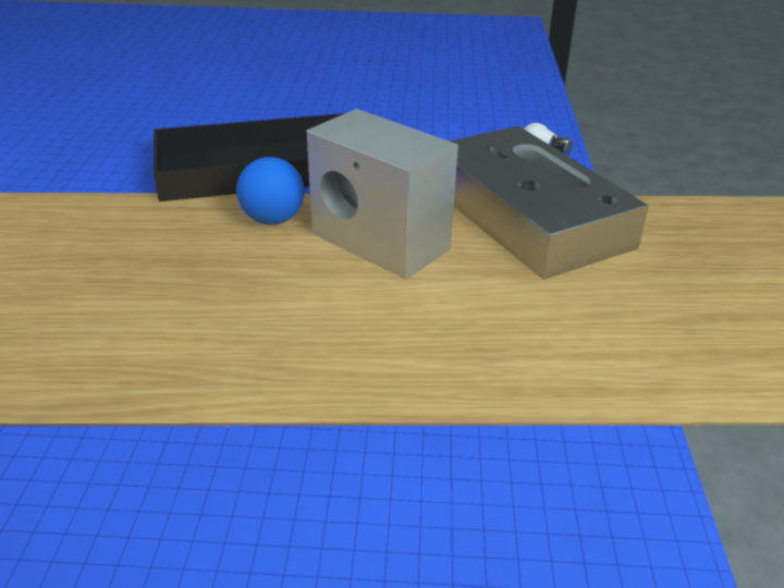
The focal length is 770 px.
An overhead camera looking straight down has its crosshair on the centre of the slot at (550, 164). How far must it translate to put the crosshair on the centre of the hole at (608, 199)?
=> 2 inches
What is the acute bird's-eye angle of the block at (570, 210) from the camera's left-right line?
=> 61°
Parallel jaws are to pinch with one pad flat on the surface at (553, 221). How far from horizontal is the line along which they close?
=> 90°
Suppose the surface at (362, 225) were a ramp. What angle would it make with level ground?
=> 90°
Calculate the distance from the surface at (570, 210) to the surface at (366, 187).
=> 5 inches
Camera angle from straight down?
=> 54°
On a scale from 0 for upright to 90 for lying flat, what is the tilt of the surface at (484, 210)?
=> 0°
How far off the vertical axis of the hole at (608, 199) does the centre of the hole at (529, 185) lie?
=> 2 inches
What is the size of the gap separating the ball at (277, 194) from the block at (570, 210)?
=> 4 inches
